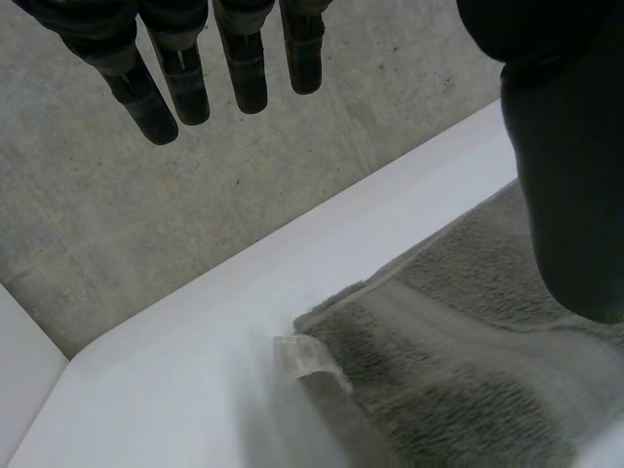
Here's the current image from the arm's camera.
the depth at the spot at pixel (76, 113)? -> It's about 52.5 cm away.
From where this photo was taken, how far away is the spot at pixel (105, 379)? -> That's 45.2 cm.
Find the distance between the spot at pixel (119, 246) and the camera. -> 57.5 cm from the camera.
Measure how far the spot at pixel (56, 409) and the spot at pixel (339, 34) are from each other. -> That's roughly 65.2 cm.
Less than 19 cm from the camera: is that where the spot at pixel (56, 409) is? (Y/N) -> N.
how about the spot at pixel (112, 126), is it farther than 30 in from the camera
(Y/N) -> N.
